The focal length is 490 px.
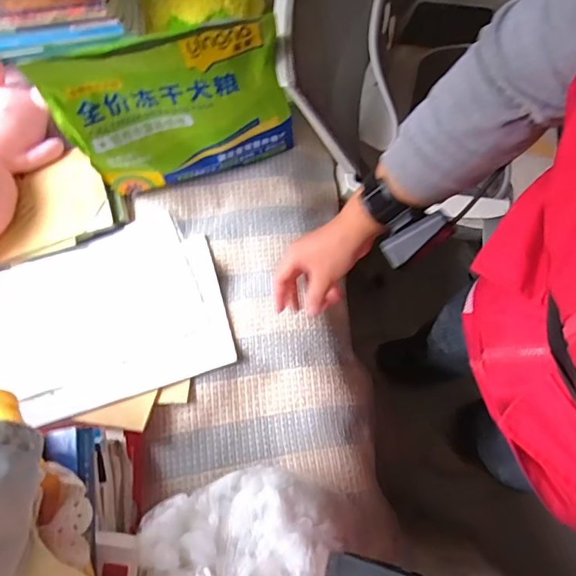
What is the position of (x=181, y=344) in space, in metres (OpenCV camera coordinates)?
(-0.145, 0.073, 0.720)

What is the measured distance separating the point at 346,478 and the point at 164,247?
0.43 meters

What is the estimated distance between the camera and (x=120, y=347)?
734 millimetres

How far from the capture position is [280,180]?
803 millimetres

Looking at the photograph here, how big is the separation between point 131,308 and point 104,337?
5.3 cm

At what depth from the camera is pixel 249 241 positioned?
0.78 metres

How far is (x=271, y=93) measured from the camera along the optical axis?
677mm

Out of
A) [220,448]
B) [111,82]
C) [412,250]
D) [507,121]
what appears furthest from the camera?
[220,448]

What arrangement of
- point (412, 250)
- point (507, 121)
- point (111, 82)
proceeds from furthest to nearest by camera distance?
point (111, 82) > point (412, 250) > point (507, 121)

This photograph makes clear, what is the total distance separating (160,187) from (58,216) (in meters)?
0.16

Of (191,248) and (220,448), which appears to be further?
(191,248)

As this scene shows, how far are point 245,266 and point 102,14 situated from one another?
1.530ft

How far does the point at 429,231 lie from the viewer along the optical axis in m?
0.46

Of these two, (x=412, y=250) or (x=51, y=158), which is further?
(x=51, y=158)

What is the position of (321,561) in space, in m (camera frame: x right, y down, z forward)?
(0.034, 0.252, 0.502)

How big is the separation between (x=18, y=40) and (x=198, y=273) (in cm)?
49.9

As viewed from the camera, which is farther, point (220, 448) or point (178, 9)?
point (178, 9)

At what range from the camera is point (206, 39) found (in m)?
0.59

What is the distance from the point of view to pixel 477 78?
1.207 ft

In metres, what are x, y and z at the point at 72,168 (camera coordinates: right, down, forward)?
(-0.346, -0.200, 0.811)

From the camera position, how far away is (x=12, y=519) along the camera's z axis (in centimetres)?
44.2

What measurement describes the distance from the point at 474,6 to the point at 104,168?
834 millimetres

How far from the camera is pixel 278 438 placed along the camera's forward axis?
695mm
